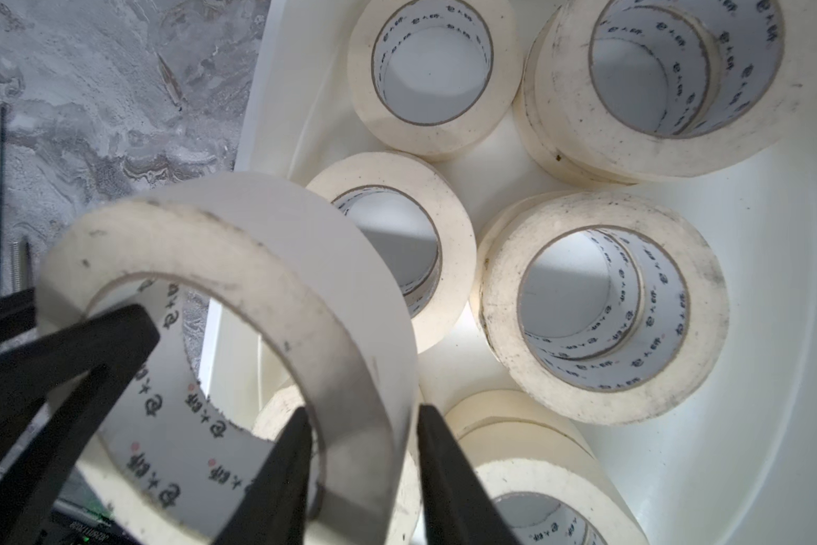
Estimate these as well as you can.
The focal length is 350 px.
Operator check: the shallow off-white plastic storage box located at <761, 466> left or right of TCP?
right
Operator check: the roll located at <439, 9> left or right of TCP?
right
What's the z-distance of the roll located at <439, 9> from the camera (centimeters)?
25.2 cm
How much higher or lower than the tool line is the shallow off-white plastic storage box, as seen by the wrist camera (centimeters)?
11.6 cm down
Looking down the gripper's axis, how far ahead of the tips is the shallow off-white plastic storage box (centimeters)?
6.3 cm
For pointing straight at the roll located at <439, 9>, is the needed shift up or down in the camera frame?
up
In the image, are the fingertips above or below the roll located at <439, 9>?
below
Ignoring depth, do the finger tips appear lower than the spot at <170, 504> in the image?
no
